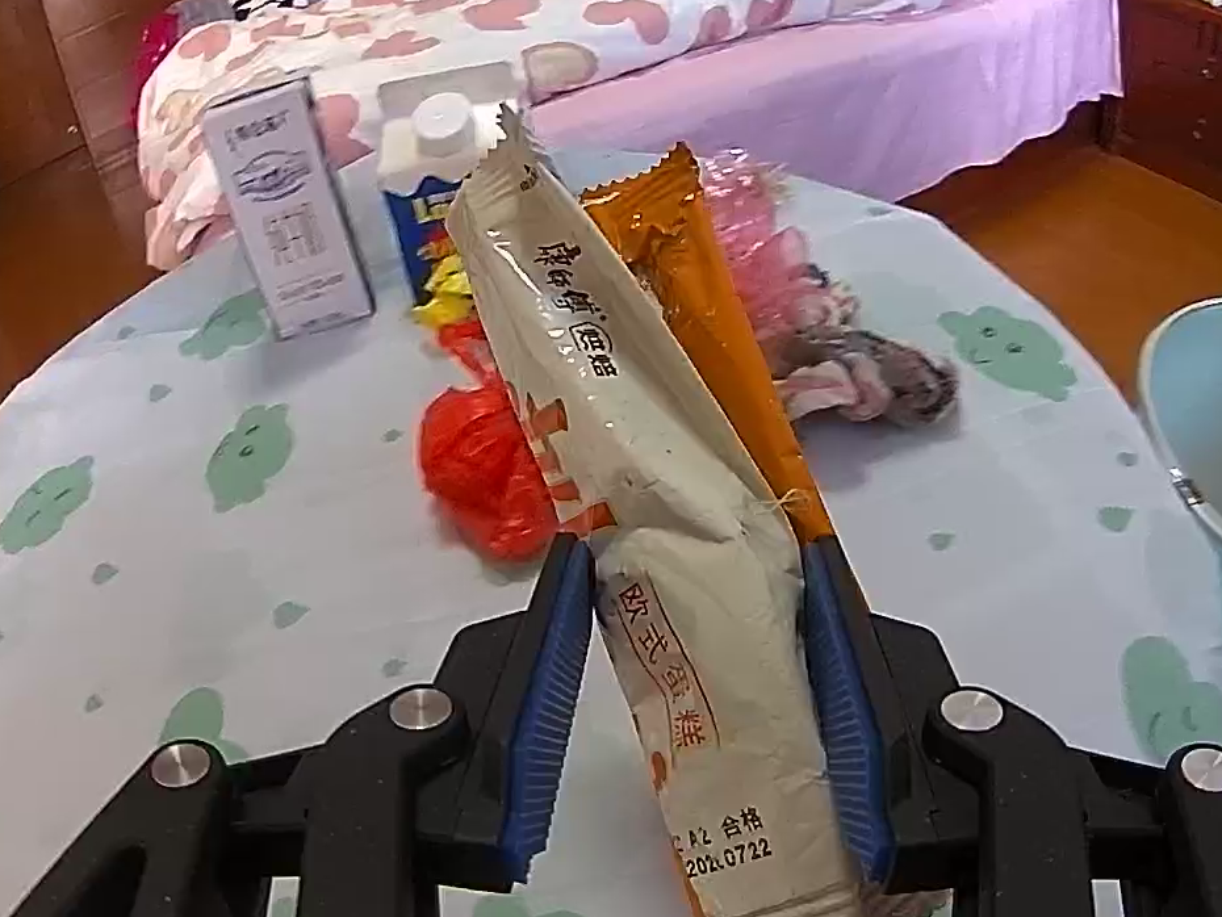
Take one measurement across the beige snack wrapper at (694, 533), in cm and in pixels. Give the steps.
Actual size ≈ 2.7 cm
Opposite edges: (600, 567), (777, 504)
Size in pixels = √((777 - 600)² + (567 - 504)²) = 188 px
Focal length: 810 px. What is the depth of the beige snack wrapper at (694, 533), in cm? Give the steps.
Depth = focal length × actual size / size in pixels = 810 × 2.7 / 188 = 11.6 cm
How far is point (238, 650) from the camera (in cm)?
24.1
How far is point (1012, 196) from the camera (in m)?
1.688
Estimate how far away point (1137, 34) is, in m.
1.633
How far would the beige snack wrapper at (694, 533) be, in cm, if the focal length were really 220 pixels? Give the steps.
Depth = focal length × actual size / size in pixels = 220 × 2.7 / 188 = 3.2 cm
